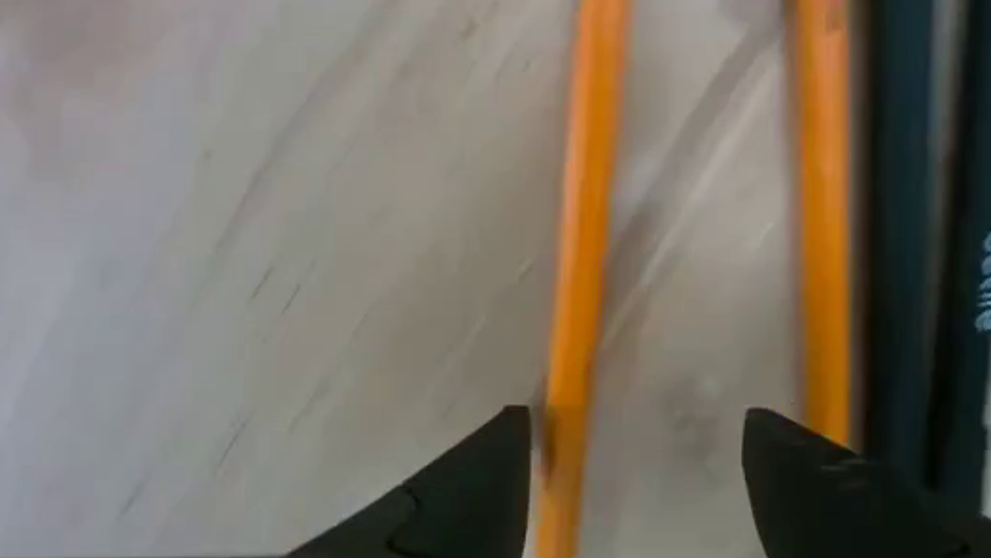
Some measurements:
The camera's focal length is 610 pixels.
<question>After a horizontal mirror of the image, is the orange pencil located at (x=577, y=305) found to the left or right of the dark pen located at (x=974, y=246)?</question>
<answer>right</answer>
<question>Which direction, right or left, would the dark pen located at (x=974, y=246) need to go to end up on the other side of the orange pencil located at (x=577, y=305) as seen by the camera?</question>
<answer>left</answer>
